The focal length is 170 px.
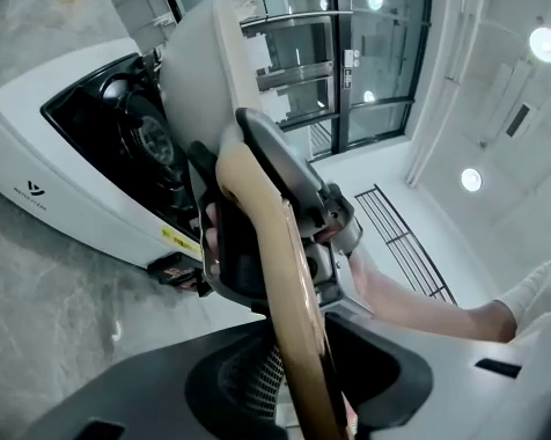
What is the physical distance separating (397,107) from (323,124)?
1.835 metres

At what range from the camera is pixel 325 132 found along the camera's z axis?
10.755ft

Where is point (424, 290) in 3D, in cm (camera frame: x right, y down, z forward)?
(309.8, 145.4, 269.2)

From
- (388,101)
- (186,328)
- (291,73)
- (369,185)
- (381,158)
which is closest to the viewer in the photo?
(186,328)

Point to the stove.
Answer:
[52,173]

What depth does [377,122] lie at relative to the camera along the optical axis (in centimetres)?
324.8

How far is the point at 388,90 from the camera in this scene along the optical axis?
266.8 centimetres

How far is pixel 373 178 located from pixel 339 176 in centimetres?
112.7

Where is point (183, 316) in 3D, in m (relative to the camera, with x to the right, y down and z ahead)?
(-0.148, 0.146, 0.240)

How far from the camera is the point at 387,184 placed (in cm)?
430.1

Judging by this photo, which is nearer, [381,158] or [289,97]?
[289,97]

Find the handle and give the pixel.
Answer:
[284,288]

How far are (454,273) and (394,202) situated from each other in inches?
92.24

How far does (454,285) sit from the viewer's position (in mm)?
2458

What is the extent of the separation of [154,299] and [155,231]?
10.9cm

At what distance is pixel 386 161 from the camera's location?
12.074 ft

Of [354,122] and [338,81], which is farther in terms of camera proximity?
[354,122]

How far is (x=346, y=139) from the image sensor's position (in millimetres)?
3304

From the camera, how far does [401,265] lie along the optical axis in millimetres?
3127

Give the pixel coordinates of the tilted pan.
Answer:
[203, 68]
